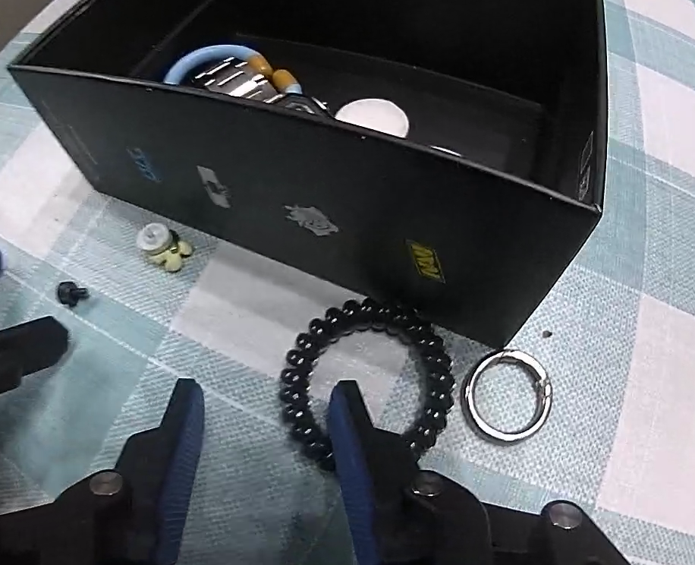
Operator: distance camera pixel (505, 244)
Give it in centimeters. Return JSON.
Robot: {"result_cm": 9.6}
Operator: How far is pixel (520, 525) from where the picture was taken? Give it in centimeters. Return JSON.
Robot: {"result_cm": 7.7}
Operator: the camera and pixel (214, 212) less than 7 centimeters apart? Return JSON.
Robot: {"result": false}
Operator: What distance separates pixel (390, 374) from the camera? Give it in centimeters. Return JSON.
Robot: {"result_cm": 13.8}
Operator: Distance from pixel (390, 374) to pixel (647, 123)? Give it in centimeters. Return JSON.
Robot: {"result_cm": 17.6}
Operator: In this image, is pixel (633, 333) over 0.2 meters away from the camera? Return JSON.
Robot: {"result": false}
